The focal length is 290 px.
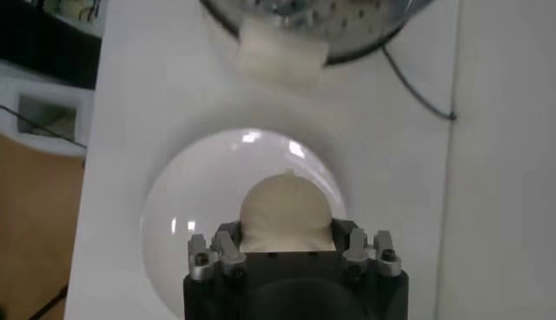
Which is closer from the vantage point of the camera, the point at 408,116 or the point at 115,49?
the point at 115,49

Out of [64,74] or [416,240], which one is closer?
[416,240]

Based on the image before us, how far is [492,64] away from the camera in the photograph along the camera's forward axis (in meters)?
0.449

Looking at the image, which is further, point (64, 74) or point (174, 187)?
point (64, 74)

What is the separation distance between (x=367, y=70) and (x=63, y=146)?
0.956 m

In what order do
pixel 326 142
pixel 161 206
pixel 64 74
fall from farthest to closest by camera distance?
pixel 64 74 > pixel 326 142 > pixel 161 206

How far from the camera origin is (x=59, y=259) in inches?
43.39

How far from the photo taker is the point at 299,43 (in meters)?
0.269

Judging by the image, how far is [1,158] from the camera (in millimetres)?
1083

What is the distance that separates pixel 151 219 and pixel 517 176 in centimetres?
50.7

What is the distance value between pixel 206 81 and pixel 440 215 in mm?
460

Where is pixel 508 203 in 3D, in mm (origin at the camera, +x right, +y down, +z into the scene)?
(306, 51, 379)

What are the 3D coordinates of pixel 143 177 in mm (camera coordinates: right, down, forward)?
(-211, 20, 442)

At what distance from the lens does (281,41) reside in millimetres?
269

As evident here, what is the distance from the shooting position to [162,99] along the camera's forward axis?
44.9 centimetres

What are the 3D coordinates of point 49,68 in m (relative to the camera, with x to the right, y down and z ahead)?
(-0.636, -0.267, 0.782)

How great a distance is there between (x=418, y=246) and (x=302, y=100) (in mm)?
322

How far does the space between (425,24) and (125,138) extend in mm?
548

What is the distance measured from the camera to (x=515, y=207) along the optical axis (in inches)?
14.47

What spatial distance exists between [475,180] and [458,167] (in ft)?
0.162

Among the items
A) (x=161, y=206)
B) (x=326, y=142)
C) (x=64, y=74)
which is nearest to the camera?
(x=161, y=206)

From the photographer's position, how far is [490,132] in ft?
1.409

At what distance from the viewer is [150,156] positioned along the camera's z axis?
0.444 metres
